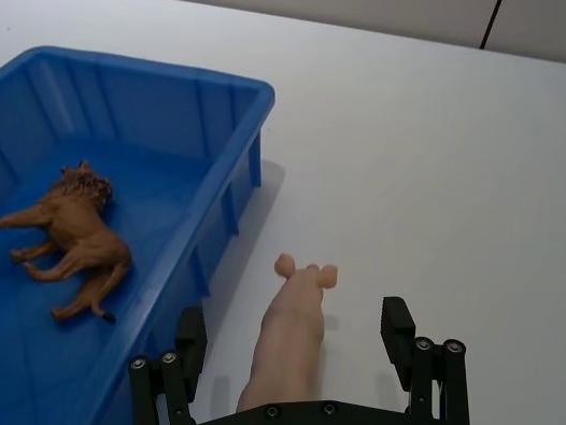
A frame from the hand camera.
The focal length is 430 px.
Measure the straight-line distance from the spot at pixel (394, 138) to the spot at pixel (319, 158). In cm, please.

6.9 centimeters

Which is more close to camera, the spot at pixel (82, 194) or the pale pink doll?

the pale pink doll

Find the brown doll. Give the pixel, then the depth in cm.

(72, 238), 24.1 centimeters

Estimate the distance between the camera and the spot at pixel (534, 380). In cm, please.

21.5 centimeters

